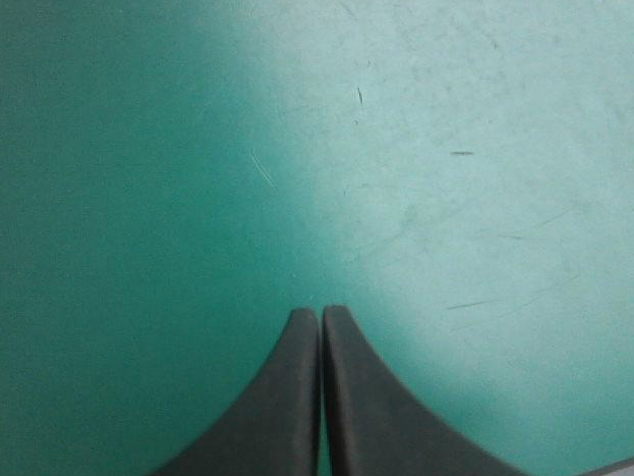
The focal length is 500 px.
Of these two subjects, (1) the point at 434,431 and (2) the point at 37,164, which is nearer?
(1) the point at 434,431

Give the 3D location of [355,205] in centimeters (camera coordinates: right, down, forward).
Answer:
(1.6, -1.3, 20.7)

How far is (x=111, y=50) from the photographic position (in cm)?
23.0

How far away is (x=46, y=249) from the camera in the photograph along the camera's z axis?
221mm

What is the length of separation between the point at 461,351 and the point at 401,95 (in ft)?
0.35

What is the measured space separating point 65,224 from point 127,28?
9.5cm

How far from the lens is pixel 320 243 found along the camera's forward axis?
0.678ft

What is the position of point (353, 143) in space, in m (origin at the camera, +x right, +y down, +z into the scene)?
(0.015, -0.040, 0.210)

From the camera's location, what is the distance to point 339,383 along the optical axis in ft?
0.28

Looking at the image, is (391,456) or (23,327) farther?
(23,327)

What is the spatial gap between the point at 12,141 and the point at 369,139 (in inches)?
6.42

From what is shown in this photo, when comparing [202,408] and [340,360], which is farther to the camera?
[202,408]

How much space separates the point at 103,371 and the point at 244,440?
6.45 inches

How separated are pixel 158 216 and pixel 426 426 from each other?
170 mm

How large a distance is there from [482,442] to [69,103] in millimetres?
224

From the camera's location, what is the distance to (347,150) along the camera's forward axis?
21.0 cm

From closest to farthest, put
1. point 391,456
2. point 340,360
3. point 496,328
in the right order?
point 391,456 < point 340,360 < point 496,328

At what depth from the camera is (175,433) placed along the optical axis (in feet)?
0.67

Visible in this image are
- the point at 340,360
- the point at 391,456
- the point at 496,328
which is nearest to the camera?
the point at 391,456

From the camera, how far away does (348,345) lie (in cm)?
9.7

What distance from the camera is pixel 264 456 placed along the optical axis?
2.55 inches

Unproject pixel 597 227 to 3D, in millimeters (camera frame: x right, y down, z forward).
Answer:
(108, -4, 196)

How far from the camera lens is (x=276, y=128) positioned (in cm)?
21.5
